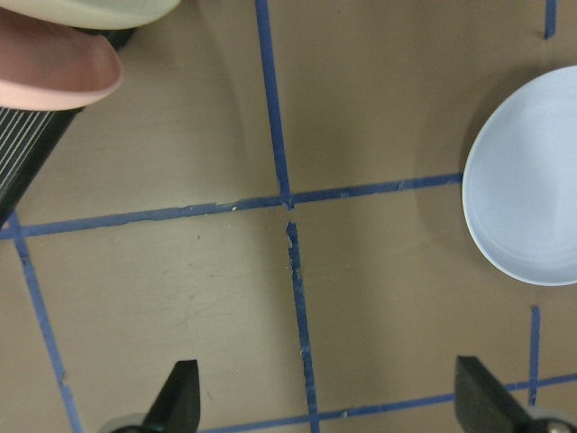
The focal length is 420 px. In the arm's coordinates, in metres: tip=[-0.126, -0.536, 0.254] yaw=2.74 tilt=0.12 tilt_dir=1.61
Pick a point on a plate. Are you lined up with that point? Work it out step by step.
Plate: pixel (519, 176)
Where the gripper would land: (293, 225)
Offset right in the image ≈ 0.211 m
Offset up in the image ≈ 0.041 m
Image right, in the arm's axes = (cos(yaw), sin(yaw)) = (cos(2.74), sin(2.74)) = (-0.920, 0.391)
Image up, in the arm's axes = (-sin(yaw), cos(yaw)) = (-0.391, -0.920)
Move = offset right * image right + offset up * image up = 0.211 * (-0.920, 0.391) + 0.041 * (-0.391, -0.920) = (-0.210, 0.045) m
Target = tip + move = (-0.126, -0.536) + (-0.210, 0.045) = (-0.336, -0.491) m
Length of the move = sqrt((-0.210)^2 + 0.045^2) = 0.215 m
Lined up (within 0.02 m)? 0.215 >= 0.02, so no
